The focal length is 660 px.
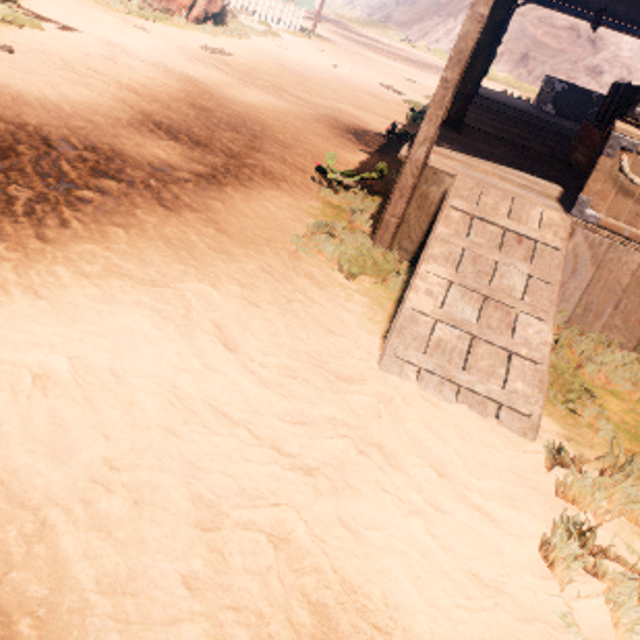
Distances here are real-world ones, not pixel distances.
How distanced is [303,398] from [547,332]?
2.14 metres

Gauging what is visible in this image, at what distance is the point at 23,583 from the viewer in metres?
2.35

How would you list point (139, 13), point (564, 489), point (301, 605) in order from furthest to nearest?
point (139, 13) → point (564, 489) → point (301, 605)

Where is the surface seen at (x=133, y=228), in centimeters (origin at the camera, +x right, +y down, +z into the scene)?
(-146, -73, 504)

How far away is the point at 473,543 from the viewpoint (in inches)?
132

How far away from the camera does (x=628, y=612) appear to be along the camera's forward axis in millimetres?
3222

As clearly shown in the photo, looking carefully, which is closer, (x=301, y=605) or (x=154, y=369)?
(x=301, y=605)

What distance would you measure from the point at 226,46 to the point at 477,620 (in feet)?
50.0

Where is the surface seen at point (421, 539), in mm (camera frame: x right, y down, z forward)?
(459, 997, 3258)

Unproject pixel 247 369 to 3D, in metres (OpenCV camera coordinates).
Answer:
(-0.44, 0.27, 3.96)

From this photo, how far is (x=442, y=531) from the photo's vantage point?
3369 mm

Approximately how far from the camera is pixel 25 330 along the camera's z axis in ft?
11.5

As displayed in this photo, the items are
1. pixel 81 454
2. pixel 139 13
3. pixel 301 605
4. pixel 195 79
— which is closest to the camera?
pixel 301 605

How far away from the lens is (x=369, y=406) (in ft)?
13.3

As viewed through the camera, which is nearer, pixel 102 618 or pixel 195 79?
pixel 102 618

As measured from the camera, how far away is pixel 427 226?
245 inches

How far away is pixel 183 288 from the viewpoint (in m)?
4.50

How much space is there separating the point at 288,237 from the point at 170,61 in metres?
7.37

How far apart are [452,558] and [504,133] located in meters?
8.09

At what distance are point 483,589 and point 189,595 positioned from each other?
134 cm

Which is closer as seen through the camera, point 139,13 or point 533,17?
point 139,13

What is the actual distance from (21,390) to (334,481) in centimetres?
158

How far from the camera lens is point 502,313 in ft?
16.6
